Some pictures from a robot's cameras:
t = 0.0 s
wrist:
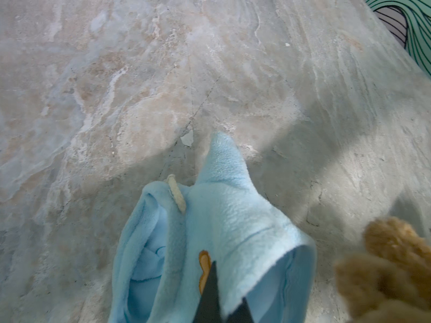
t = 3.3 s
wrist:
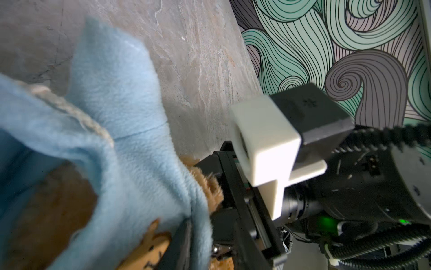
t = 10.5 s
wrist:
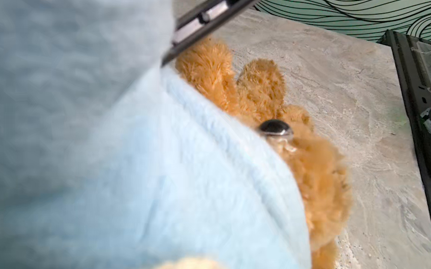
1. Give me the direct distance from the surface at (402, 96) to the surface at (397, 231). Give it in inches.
around 10.3 inches
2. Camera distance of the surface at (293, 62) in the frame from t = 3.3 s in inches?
around 22.0 inches
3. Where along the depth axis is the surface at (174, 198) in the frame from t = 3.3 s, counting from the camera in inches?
around 3.4 inches
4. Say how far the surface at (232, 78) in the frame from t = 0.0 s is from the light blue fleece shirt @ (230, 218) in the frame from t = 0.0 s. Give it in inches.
around 8.7 inches
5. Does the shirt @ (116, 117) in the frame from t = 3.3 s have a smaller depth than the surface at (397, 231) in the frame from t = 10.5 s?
yes
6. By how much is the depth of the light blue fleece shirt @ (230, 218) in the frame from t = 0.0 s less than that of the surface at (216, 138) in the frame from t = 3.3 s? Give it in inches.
9.4 inches
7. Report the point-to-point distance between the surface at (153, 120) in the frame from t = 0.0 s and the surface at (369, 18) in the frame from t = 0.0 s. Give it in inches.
around 21.6 inches
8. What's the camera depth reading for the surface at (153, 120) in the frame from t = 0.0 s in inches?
around 8.4 inches
